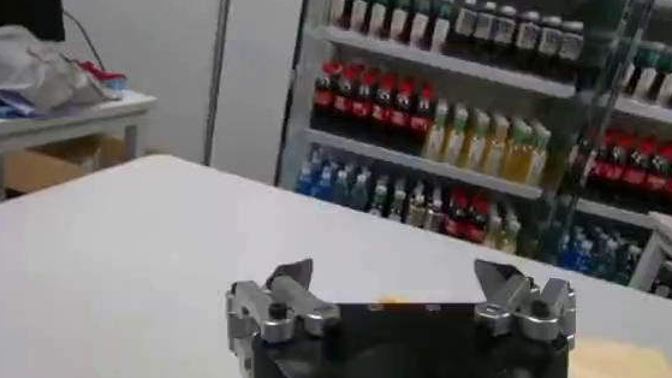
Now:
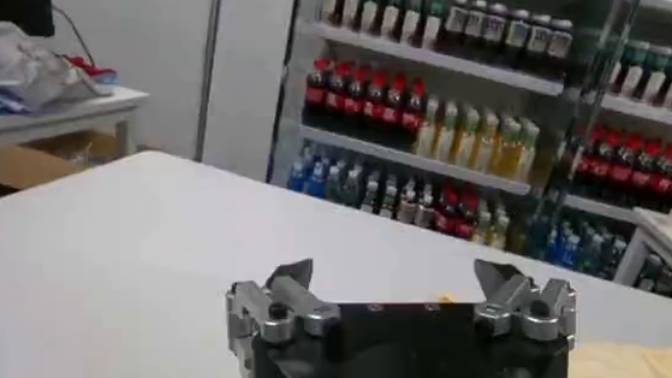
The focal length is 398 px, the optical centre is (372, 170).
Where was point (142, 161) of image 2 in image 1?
[148, 164]
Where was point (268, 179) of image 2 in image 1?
[276, 184]
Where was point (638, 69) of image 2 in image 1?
[653, 70]
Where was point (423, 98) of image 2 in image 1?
[432, 101]
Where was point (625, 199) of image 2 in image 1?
[640, 203]
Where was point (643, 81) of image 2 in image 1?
[658, 82]
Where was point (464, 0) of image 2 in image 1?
[474, 2]
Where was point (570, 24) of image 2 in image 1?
[581, 26]
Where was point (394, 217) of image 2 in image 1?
[403, 221]
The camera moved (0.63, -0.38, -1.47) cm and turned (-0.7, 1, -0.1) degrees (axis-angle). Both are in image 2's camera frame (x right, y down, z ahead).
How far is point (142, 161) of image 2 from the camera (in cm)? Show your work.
Same point in image 1: (148, 164)
Lens distortion: small
Without the rotation = (148, 164) rotated by (0.7, -1, 0.1) degrees = (139, 159)
Shift in x = 139 − 142 = -3 px, too small to triangulate
Estimated depth ≈ 68.6 cm
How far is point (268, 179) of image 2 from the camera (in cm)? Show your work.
Same point in image 1: (276, 184)
Lens distortion: small
Without the rotation = (276, 184) rotated by (0.7, -1, 0.1) degrees = (269, 179)
Shift in x = 269 − 268 = 1 px, too small to triangulate
Estimated depth ≈ 141.6 cm
